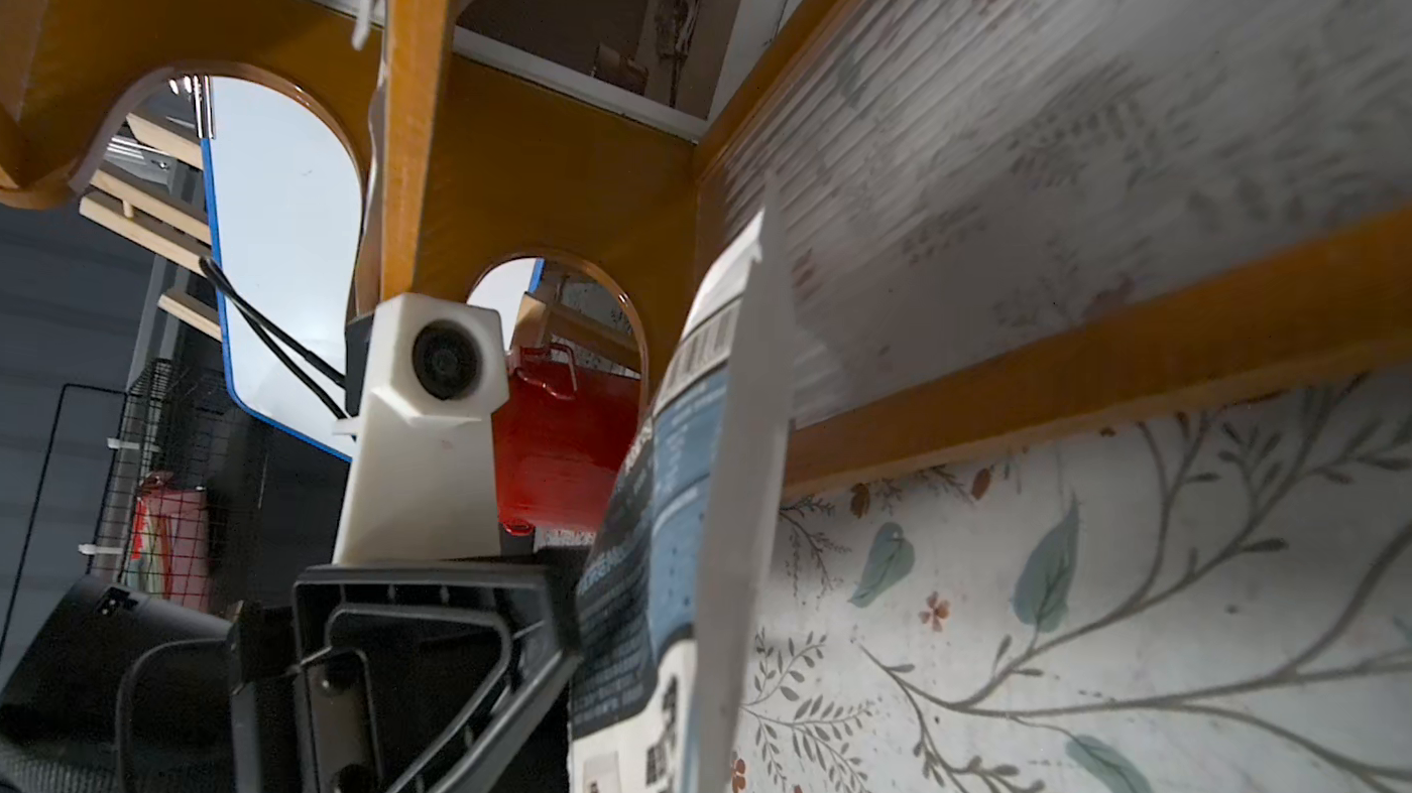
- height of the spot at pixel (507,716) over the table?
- ~12.3 centimetres
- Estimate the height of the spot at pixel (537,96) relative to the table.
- ~10.4 centimetres
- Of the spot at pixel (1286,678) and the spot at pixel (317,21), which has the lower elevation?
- The spot at pixel (1286,678)
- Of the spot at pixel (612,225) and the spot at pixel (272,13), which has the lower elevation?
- The spot at pixel (612,225)
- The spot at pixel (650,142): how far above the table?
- ~4.5 centimetres
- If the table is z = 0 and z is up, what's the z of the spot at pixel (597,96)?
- ~7.5 centimetres
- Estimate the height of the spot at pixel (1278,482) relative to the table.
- ~0.0 centimetres
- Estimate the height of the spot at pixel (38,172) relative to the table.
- ~27.4 centimetres
